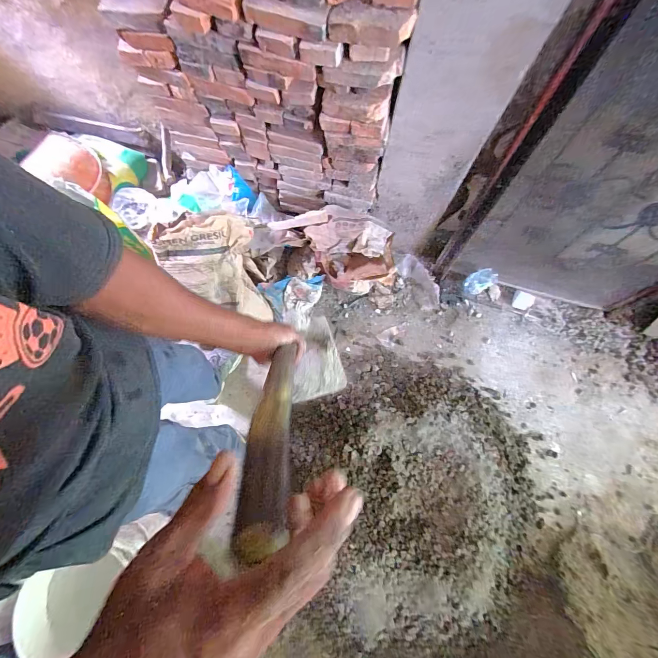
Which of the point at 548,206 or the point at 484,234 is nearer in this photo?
the point at 548,206

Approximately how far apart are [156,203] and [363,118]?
885mm

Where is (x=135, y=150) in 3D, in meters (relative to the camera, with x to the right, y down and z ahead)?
(-0.855, -0.789, 1.443)

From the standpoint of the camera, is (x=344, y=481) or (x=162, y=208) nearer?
(x=344, y=481)

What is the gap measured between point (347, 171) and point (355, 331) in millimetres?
611

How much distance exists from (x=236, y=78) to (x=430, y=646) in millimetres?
1750

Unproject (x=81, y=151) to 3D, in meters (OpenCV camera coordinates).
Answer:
(-0.962, -0.691, 1.268)

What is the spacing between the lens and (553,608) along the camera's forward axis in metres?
1.044

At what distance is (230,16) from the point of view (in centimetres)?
68.8

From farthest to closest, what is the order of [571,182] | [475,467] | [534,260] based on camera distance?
[534,260] → [475,467] → [571,182]

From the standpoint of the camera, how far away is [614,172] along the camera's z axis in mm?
880

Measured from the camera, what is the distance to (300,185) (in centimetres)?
117.5

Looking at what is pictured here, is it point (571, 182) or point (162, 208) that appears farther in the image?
point (162, 208)

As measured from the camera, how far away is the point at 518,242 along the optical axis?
1.199 metres

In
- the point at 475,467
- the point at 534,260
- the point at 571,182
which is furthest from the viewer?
the point at 534,260

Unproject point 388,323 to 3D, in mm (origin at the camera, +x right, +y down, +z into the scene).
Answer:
(250, -23, 1375)

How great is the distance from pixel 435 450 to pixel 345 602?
1.842ft

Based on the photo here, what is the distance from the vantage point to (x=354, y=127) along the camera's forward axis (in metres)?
0.853

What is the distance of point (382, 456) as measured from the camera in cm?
115.8

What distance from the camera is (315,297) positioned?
1.300 m

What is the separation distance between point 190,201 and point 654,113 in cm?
135.1

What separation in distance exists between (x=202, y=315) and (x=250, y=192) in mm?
948

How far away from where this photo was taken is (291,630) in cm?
106.0
